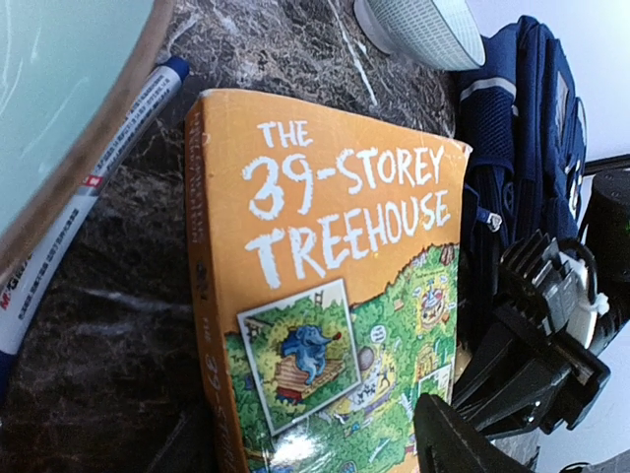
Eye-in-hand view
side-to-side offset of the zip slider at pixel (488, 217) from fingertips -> 134mm to the right or so.
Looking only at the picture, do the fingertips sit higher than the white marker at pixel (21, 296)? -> No.
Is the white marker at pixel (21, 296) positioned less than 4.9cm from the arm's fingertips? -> no
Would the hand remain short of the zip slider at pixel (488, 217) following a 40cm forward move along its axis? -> no
